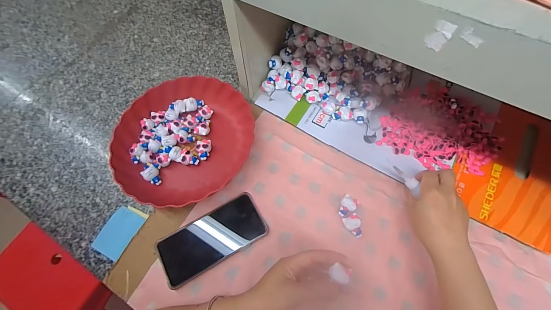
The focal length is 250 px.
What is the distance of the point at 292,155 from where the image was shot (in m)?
0.46

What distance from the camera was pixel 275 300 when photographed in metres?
0.30

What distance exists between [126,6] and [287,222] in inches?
25.83

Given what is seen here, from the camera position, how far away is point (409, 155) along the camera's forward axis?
437 mm

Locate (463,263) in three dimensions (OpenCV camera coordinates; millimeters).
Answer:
(229, 131, 305)

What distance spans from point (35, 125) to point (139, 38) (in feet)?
0.92

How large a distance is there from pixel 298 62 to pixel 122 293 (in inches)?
18.18

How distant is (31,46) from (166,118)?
41.2 cm

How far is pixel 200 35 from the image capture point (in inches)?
23.07

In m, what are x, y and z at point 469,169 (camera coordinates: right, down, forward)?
(0.329, 0.025, 0.426)

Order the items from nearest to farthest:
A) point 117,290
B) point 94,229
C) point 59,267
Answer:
point 117,290
point 94,229
point 59,267

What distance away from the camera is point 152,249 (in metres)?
0.39

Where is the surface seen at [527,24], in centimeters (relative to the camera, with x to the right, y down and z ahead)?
(19.3, -10.0, 19.2)

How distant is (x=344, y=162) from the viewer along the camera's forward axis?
45.0cm

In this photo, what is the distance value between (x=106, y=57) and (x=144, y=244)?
0.44 metres

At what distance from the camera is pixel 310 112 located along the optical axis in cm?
47.5

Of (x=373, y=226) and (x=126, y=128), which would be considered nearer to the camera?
(x=373, y=226)

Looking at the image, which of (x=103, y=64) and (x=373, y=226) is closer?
(x=373, y=226)

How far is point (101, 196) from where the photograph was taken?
43.3 cm

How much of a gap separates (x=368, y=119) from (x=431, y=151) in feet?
0.39

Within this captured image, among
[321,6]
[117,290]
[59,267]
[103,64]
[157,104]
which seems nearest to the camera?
[321,6]

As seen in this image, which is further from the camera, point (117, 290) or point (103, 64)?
point (103, 64)

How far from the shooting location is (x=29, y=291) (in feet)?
1.94
